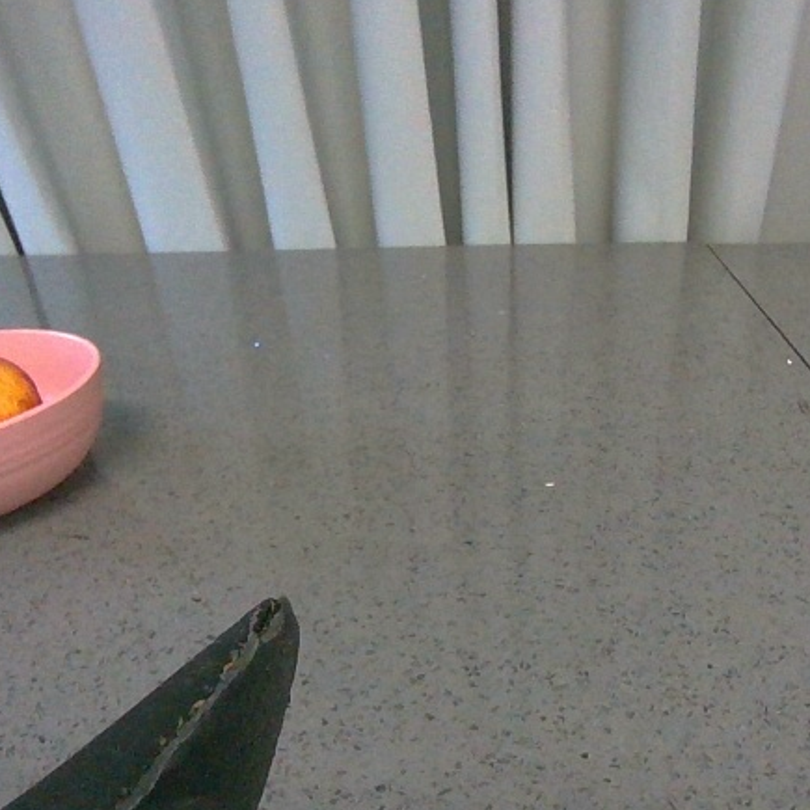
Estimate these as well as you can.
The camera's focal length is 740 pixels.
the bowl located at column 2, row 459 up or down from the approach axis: down
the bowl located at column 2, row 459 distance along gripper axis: 18 cm
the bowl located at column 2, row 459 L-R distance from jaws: 21 cm to the left
